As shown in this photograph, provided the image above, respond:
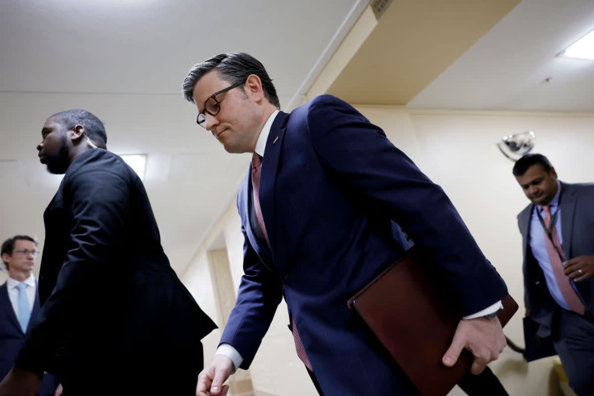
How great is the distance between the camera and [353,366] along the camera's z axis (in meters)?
0.88

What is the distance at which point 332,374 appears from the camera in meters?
0.90

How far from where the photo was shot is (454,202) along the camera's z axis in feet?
12.4

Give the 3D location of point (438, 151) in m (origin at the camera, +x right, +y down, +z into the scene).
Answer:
(1.39, -0.46, 4.05)

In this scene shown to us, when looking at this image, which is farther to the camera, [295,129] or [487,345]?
[295,129]

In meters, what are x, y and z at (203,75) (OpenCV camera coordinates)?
(-0.29, -0.38, 1.29)

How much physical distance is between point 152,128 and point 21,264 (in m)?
1.51

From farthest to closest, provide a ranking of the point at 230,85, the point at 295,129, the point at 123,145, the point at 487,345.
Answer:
1. the point at 123,145
2. the point at 230,85
3. the point at 295,129
4. the point at 487,345

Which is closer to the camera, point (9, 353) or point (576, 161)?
point (9, 353)

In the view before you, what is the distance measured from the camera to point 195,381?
128cm

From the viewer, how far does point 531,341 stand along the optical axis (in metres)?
2.83

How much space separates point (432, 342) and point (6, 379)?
3.40ft

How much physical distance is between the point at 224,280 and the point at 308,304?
6.91 meters

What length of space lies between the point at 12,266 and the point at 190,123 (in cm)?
182

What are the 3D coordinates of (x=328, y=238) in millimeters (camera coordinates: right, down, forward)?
(75, 96, 962)

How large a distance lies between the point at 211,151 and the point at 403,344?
12.5ft

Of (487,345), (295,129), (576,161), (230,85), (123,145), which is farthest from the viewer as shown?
(576,161)

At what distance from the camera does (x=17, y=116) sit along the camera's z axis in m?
3.14

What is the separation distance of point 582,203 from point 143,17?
9.90ft

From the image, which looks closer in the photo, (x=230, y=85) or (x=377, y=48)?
(x=230, y=85)

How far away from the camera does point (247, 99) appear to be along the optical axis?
49.5 inches

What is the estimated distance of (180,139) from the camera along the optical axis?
158 inches

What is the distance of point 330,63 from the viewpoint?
322 cm
